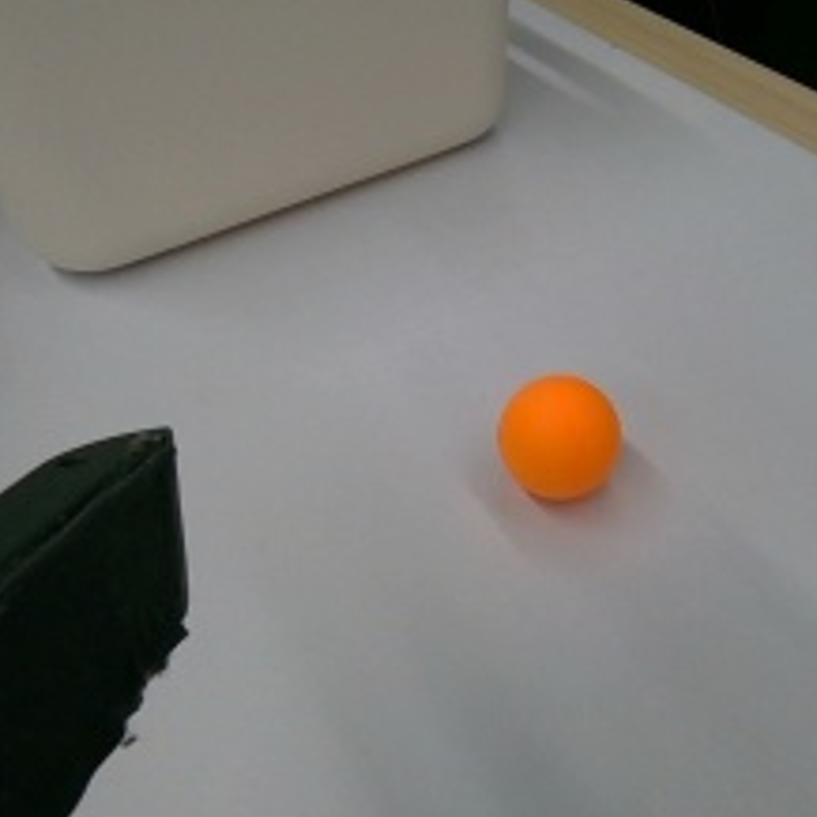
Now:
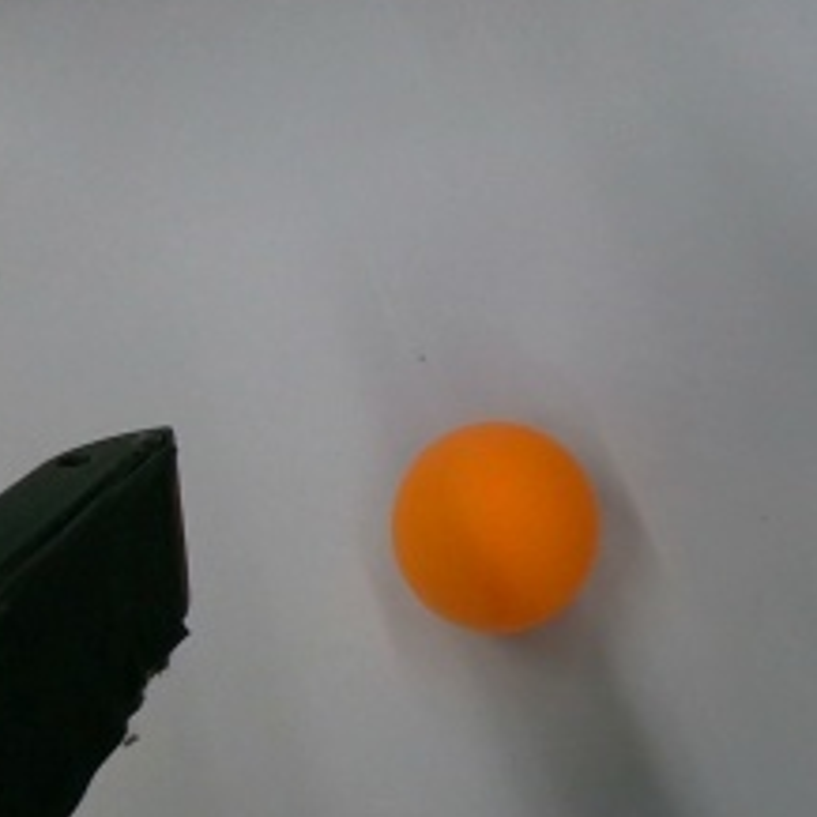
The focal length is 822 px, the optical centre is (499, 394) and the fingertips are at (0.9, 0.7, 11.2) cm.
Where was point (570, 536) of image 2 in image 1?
[601, 434]
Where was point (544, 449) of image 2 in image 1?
[586, 388]
